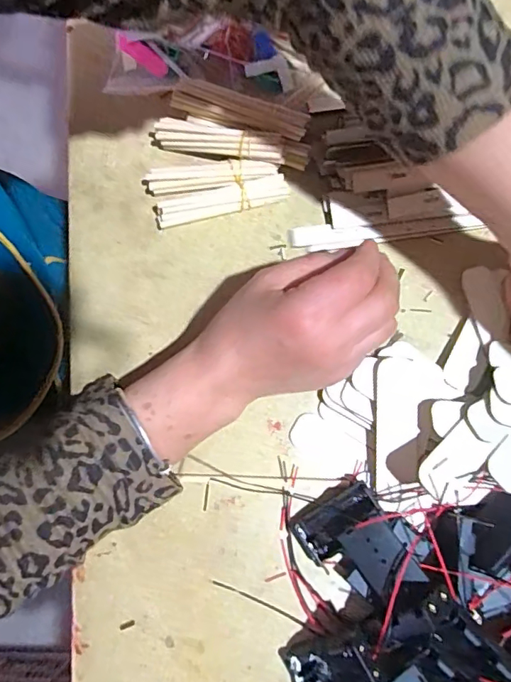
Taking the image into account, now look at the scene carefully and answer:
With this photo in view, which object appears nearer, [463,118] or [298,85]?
[463,118]

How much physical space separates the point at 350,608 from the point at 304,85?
404 mm

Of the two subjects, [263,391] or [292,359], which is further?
[263,391]

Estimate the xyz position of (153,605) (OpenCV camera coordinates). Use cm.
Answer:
(-7.0, 18.2, 33.0)

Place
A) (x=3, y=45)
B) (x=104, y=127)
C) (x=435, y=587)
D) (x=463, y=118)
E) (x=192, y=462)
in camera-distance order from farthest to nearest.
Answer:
(x=3, y=45)
(x=104, y=127)
(x=192, y=462)
(x=435, y=587)
(x=463, y=118)

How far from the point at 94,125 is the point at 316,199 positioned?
7.71 inches

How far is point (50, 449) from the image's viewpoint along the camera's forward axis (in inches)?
11.62

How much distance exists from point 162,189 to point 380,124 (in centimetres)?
18.1

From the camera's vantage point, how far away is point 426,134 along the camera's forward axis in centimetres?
24.9

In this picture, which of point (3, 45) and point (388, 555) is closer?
point (388, 555)

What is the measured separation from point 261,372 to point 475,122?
6.95 inches

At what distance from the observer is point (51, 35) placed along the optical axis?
1.109 meters

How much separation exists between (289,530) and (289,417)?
0.079m

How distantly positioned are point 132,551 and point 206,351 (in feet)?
0.518

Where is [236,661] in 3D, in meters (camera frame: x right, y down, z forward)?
(-0.013, 0.216, 0.323)

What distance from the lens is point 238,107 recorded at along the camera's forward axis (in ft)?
1.209

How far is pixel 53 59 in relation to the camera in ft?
3.774

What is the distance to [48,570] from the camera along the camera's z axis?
0.954 feet

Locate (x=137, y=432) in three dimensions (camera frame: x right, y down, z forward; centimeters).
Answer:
(-7.2, 5.6, 29.4)

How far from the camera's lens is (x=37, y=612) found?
3.364 ft

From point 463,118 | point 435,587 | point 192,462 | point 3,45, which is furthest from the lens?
point 3,45

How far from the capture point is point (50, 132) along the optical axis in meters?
1.240

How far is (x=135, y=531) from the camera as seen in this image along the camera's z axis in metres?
0.340
